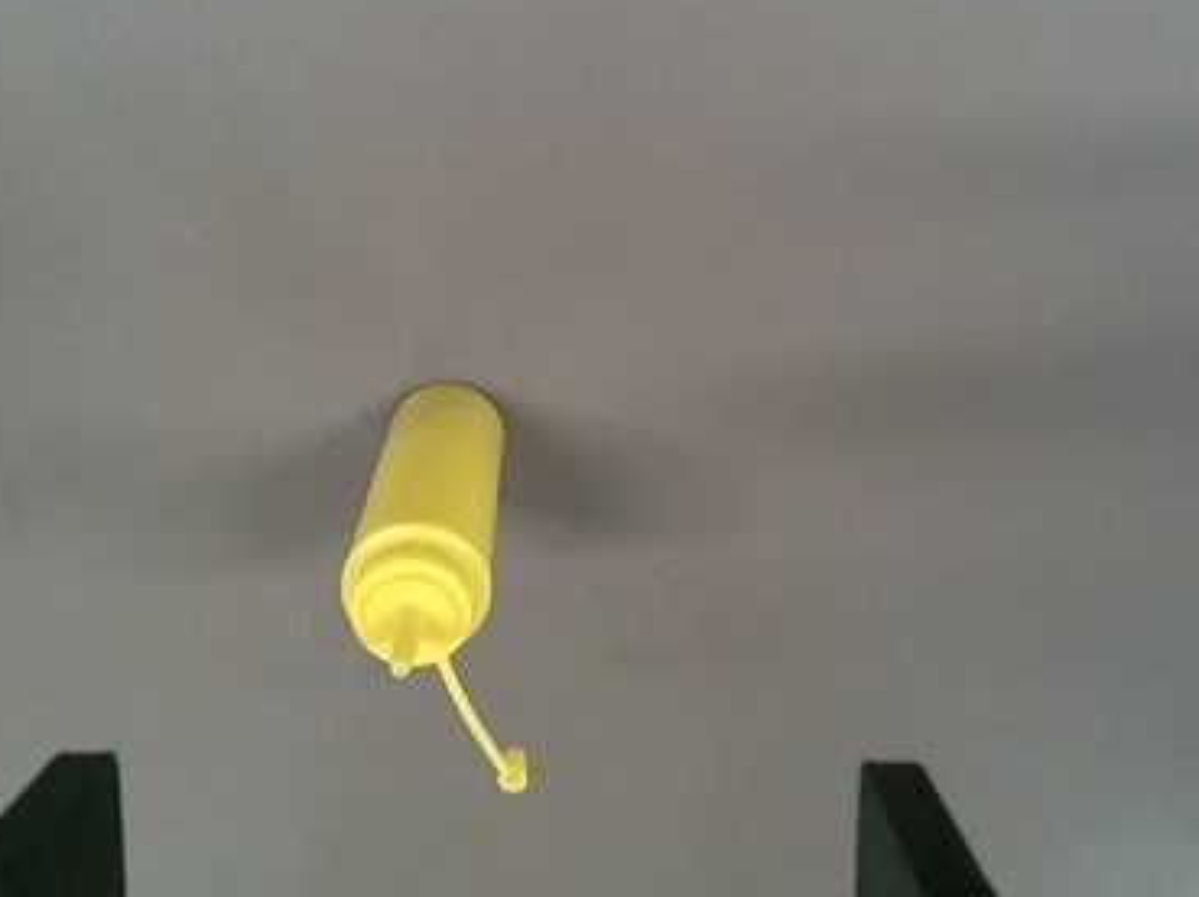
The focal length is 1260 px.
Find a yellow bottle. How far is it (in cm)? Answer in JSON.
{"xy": [420, 560], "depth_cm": 39.1}
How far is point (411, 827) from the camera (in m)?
0.596
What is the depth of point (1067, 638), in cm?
57.1
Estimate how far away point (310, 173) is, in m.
0.494
